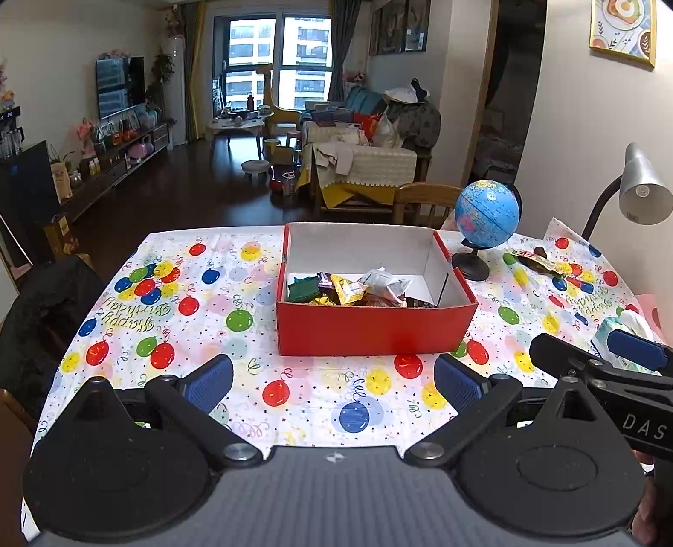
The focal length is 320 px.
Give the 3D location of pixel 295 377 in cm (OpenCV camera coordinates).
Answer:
(-5.7, 14.4, 42.7)

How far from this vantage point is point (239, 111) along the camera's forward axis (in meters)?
3.39

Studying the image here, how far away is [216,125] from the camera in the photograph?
3152 mm

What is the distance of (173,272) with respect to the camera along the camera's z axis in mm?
589

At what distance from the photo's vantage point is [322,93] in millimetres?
4392

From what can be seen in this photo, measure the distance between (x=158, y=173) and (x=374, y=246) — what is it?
135.37 inches

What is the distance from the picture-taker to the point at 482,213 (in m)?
0.55

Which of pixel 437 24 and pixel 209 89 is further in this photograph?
pixel 209 89

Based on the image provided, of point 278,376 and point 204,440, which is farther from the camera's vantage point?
point 278,376

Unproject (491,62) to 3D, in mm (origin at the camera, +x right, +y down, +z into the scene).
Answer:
(1092, -1497, 1699)

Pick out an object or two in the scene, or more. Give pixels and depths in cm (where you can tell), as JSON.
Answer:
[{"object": "loose snack wrapper", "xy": [538, 263], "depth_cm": 67.4}, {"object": "dark jacket", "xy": [43, 304]}, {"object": "balloon-print tablecloth", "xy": [175, 312], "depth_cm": 50.2}, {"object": "grey desk lamp", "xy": [645, 189]}, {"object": "red box", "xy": [374, 325], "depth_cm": 41.9}, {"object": "blue globe", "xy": [487, 214], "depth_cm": 54.8}]

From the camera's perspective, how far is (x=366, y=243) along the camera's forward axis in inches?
23.31

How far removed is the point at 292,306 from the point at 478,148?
375.7 cm

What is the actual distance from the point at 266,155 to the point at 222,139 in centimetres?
121.7

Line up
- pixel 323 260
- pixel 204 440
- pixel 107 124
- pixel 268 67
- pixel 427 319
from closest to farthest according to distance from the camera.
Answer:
pixel 204 440, pixel 427 319, pixel 323 260, pixel 107 124, pixel 268 67

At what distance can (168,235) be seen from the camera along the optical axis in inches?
27.65

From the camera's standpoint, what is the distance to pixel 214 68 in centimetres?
388.6

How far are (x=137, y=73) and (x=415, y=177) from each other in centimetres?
365.1
